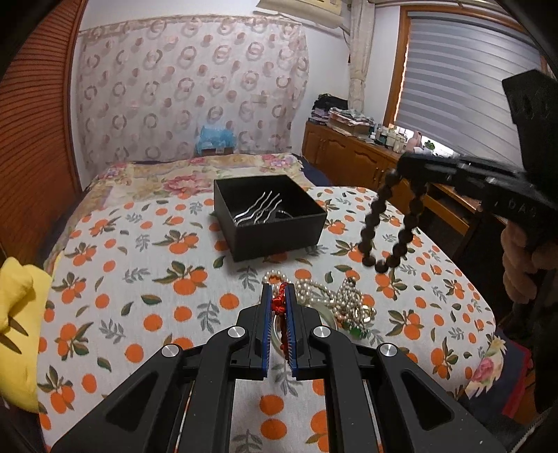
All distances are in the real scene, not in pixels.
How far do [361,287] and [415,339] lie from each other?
10.4cm

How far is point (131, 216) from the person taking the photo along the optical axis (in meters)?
0.30

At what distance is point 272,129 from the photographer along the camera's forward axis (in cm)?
202.9

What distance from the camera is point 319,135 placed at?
201.5 cm

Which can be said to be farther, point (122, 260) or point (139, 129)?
point (139, 129)

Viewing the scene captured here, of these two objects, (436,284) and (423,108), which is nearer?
(436,284)

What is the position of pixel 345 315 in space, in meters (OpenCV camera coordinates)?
(0.075, 0.089, 0.224)

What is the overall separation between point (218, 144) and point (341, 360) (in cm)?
204.9

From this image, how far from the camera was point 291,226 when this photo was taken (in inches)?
10.52

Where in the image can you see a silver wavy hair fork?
(257, 210)

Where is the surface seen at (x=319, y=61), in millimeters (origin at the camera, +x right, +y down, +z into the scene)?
(440, -1895, 1705)

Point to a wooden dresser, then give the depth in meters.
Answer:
(366,157), 1.532 meters

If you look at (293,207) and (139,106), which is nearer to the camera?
(293,207)

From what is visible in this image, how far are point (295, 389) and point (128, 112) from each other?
7.286ft

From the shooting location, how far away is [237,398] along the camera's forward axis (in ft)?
0.47

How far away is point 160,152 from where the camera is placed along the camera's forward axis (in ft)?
5.68

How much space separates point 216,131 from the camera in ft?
6.05

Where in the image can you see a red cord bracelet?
(278, 302)

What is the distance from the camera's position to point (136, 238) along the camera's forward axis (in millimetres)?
268

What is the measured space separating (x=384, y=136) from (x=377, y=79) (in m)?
0.68
